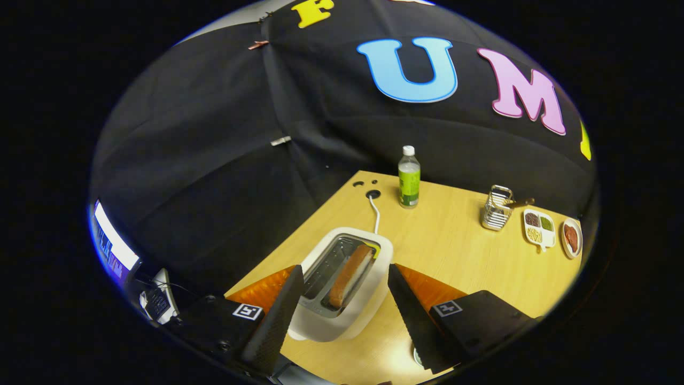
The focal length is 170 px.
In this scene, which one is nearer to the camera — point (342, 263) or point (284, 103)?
point (342, 263)

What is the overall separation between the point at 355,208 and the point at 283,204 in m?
0.497

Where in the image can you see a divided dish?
[539,229]

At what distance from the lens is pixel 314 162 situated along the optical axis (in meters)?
0.957

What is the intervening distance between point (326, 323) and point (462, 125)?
2.167 ft

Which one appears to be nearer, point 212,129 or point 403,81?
point 403,81

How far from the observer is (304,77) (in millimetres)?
584

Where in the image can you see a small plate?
(571, 238)

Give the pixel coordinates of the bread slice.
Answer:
(350, 275)

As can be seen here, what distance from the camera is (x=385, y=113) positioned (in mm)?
562

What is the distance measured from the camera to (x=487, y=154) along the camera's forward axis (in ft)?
1.429

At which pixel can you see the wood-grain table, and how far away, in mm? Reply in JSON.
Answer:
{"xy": [454, 240], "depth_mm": 387}

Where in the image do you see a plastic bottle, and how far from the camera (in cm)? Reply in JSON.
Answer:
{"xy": [409, 177], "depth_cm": 47.6}

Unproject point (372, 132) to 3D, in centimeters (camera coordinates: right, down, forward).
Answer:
(10.4, -30.8, 65.5)

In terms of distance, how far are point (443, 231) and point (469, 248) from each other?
0.096 meters

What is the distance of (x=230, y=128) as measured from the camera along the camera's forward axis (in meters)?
0.591

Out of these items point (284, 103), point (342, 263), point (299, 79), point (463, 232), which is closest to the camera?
point (342, 263)

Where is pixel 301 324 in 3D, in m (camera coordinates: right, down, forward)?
(-0.058, 0.183, 0.161)

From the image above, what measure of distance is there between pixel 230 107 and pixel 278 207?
0.648 metres

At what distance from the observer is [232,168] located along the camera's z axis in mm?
655

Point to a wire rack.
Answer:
(496,208)

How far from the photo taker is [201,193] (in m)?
0.553

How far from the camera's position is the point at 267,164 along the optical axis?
31.70 inches
